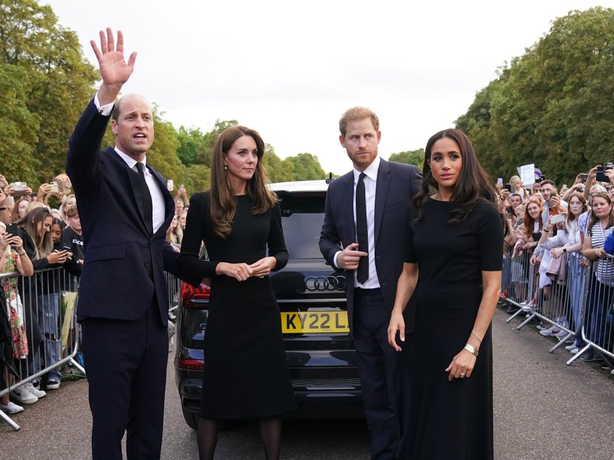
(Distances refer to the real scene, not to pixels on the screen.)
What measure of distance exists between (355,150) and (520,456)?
2531 mm

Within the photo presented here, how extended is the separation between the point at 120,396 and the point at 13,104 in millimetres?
32663

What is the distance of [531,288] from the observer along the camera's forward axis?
11.9 m

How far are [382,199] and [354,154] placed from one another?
325mm

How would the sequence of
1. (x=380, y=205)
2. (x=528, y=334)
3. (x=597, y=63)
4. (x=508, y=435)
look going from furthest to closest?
(x=597, y=63)
(x=528, y=334)
(x=508, y=435)
(x=380, y=205)

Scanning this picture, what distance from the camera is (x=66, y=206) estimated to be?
912 centimetres

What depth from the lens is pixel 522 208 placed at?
13670mm

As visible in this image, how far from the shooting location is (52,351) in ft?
25.7

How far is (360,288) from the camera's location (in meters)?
4.42

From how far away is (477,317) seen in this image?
3.70 metres

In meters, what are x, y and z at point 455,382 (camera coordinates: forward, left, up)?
(3.73, -0.74, -0.76)

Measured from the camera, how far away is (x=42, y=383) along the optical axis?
25.4ft

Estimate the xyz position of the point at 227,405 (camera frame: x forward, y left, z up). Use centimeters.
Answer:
(428, 46, -101)

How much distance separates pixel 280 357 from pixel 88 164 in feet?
5.27

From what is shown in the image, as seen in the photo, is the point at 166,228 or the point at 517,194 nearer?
the point at 166,228

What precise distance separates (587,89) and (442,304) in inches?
1519

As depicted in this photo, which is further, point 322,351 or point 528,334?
point 528,334

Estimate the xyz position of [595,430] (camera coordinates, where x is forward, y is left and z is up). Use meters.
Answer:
(5.94, -2.28, -1.59)

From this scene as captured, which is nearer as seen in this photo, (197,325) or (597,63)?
(197,325)

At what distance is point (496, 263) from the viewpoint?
3.66m

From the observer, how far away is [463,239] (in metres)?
3.70

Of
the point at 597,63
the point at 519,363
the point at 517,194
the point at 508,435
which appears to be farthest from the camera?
the point at 597,63

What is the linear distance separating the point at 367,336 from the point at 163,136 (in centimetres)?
6989
